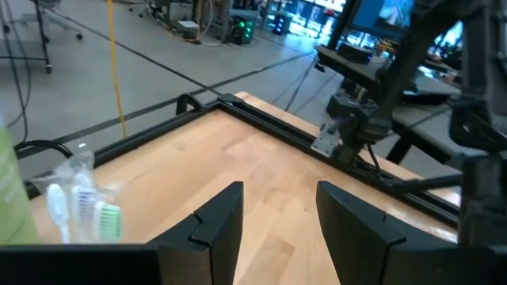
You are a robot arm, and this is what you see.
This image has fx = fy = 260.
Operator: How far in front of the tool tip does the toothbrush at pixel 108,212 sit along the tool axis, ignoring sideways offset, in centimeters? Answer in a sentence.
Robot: In the gripper's forward direction, the gap from the tips to the toothbrush at pixel 108,212 measures 4.5 cm.
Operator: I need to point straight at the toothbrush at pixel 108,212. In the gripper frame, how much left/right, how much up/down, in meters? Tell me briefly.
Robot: You'd move 0.107 m to the left and 0.043 m down.
